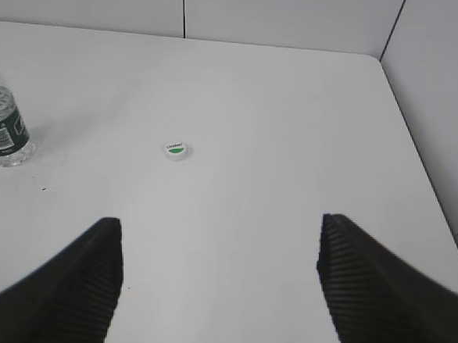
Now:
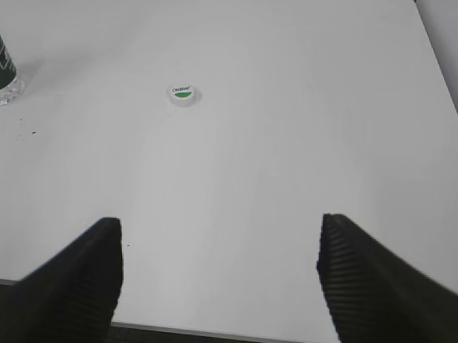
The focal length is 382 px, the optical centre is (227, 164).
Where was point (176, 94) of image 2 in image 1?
[170, 150]
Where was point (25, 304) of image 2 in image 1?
on the gripper
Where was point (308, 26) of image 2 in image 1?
[285, 86]
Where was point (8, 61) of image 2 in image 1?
[22, 128]
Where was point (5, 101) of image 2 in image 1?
[18, 162]
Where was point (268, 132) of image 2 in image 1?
[252, 181]
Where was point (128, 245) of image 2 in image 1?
[129, 288]
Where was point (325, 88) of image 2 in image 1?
[302, 140]
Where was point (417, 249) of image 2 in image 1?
hidden
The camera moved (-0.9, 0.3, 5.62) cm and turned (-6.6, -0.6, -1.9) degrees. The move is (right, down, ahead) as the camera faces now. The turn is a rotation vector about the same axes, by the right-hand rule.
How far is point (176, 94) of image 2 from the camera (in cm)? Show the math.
Match in image 1: (170, 150)
Lens distortion: small
With the camera's turn undone = (170, 150) rotated by (6.6, 0.6, 1.9) degrees = (175, 104)
Disparity in y = 104 - 94 = 10 px
Pixels from centre = 104 - 164 = -60 px
Depth = (focal length · move down - pixels from centre · move ahead) / disparity = (382 · 0.3 - (-60) · 5.62) / 10 = (114.6 - (-337.2)) / 10 = 451.8 / 10 = 45.2 cm
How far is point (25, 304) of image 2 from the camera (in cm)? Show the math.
Match in image 1: it moves with the camera, so can't triangulate
Depth by eye ≈ 7.4 cm
